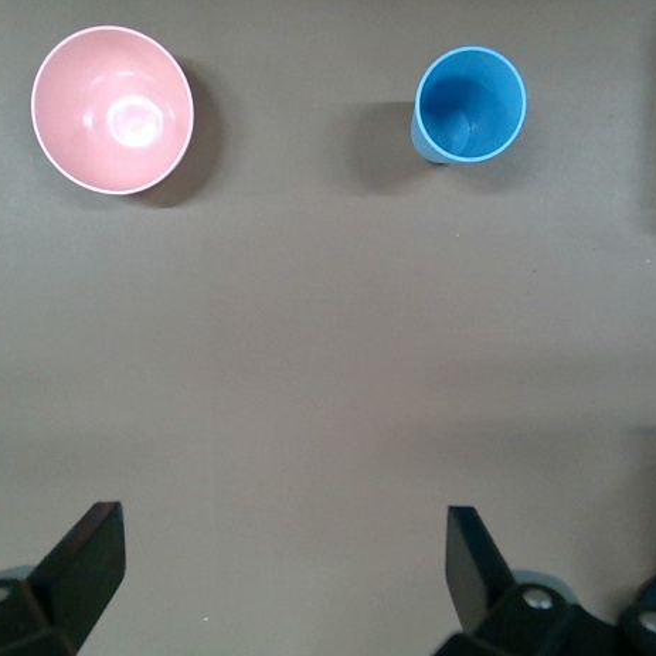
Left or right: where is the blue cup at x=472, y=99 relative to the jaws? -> Relative to my fingers, the blue cup at x=472, y=99 is on my right.
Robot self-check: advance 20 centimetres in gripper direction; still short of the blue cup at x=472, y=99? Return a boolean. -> True
